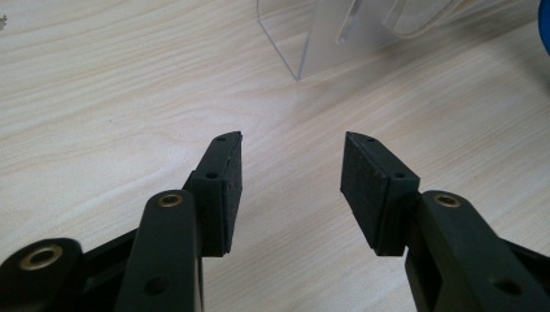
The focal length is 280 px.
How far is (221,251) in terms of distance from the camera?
3.38 inches

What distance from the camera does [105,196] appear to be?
6.38 inches

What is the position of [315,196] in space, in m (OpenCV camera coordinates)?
(0.025, 0.025, 0.173)

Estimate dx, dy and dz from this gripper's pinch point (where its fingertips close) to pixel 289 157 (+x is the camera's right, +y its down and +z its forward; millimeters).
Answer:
(5, 6, 73)

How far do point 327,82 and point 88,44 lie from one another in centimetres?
17.2

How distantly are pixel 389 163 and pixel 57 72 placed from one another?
0.22 metres

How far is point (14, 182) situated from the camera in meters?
0.16

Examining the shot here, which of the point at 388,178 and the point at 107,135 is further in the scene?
the point at 107,135

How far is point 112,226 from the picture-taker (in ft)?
0.51

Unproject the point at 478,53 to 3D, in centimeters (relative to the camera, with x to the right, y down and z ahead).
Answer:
(16.6, -8.4, 22.9)

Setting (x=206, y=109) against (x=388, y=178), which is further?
(x=206, y=109)

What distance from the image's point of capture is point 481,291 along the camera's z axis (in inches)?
1.88

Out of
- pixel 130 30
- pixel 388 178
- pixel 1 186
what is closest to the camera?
pixel 388 178

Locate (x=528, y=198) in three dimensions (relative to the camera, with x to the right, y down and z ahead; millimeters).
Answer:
(169, 28, 186)

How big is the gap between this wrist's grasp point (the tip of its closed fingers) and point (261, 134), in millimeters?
79

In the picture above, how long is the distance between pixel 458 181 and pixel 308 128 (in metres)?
0.11

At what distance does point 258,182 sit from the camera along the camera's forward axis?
17.3 centimetres

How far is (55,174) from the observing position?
0.538ft

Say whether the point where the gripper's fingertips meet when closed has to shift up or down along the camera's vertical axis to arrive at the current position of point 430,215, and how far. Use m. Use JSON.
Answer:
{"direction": "down", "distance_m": 0.019}

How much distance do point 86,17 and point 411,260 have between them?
0.26 m

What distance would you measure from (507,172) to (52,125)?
301 mm

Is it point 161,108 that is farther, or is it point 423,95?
point 423,95

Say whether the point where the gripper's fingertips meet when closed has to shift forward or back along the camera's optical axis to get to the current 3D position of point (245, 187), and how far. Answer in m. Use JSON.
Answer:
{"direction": "forward", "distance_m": 0.064}

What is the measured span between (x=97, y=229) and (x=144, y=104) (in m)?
0.08

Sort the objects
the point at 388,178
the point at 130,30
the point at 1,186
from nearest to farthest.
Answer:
the point at 388,178 < the point at 1,186 < the point at 130,30

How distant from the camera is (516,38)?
9.42 inches

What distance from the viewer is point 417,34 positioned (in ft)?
0.54
